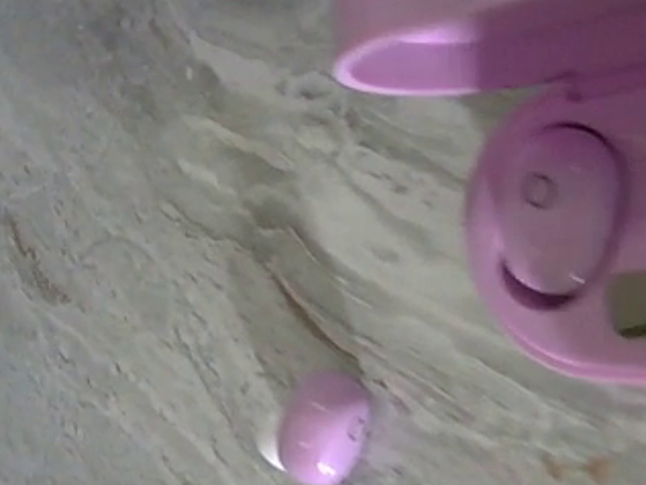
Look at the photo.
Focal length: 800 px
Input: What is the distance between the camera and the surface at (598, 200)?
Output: 9.7 centimeters
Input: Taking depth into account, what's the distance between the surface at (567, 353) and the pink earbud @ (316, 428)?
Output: 5.4 centimeters
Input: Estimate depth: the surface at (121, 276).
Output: 19.9 centimeters
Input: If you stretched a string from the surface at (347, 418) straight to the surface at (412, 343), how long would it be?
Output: 1.8 centimeters
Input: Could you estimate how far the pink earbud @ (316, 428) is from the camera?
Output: 14.0 centimeters
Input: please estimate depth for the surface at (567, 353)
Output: 10.2 centimeters
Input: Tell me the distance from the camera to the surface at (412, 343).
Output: 14.2 centimeters
